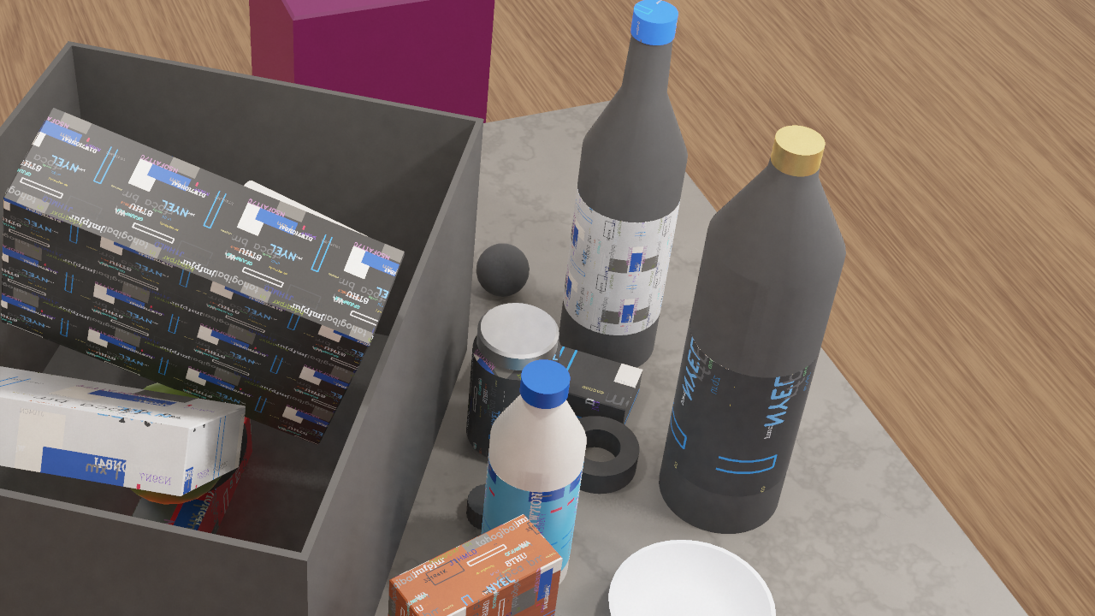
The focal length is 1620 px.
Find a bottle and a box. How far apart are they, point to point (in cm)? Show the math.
Bottle: at (627, 204), depth ≈ 114.6 cm
Box: at (188, 276), depth ≈ 87.4 cm
Offset across the image ≈ 25.6 cm
Depth offset = 114.6 − 87.4 = 27.2 cm
Straight-line distance = √(offset across the image² + depth offset²) = √(25.6² + 27.2²) = 37.4 cm
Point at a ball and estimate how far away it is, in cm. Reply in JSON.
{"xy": [502, 269], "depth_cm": 128.2}
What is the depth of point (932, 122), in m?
3.086
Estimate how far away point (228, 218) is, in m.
0.889
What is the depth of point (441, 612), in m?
0.866
